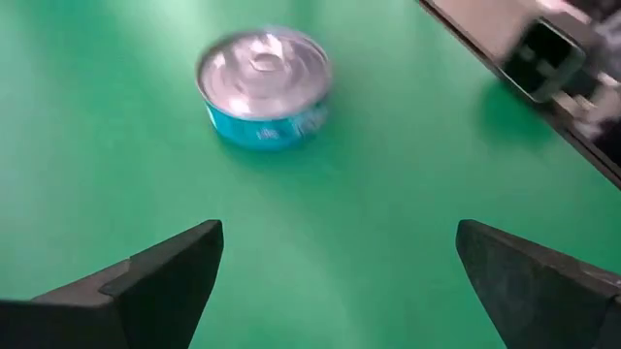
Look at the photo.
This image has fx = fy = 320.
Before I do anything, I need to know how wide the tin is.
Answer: 0.079 m
